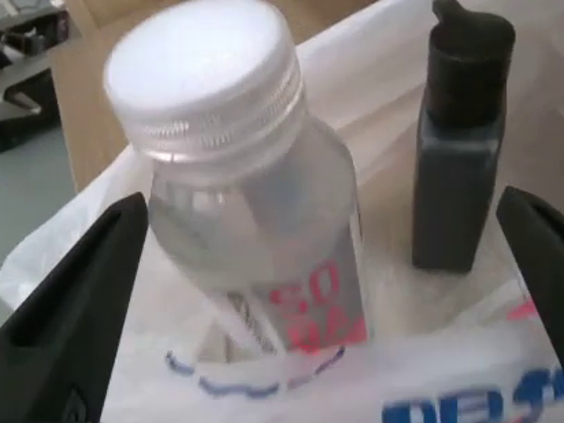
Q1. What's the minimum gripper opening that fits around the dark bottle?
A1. Approximately 1.3 inches.

